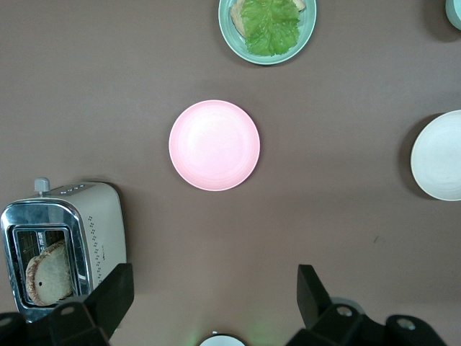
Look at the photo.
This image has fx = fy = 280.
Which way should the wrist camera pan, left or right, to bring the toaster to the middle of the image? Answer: left
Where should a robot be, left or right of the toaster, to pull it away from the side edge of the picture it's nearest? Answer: right
